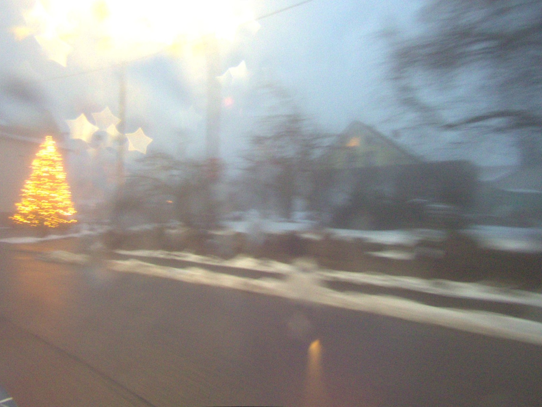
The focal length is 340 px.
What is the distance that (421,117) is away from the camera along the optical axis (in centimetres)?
1007

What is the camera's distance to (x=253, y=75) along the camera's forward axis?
4.22 ft

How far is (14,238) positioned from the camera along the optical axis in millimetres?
16531

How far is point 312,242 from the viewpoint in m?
7.97

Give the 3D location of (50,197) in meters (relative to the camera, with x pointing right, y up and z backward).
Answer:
(-12.01, 0.33, -17.60)

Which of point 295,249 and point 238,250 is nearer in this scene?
point 295,249

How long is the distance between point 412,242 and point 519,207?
1935 mm

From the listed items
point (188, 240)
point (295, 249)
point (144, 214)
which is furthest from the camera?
point (144, 214)

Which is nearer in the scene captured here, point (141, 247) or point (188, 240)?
point (188, 240)

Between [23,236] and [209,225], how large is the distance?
15.6m

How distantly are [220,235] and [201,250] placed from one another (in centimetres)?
85

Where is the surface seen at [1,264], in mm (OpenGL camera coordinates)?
(-7347, -1611, -8694)

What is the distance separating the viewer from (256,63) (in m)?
1.25

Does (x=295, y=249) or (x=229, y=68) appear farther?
(x=295, y=249)

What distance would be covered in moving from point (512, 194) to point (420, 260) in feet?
6.53

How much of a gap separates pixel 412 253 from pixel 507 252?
1.40 metres

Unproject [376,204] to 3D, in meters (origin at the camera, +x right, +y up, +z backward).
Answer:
(3.91, -0.04, -12.88)

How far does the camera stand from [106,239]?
1159 centimetres

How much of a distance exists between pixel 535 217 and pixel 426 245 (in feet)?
5.85

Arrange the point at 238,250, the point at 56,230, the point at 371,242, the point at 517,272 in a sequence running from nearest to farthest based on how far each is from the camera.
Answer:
the point at 517,272 → the point at 371,242 → the point at 238,250 → the point at 56,230

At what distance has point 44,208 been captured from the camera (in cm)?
1715

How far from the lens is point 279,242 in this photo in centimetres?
821

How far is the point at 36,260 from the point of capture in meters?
9.22
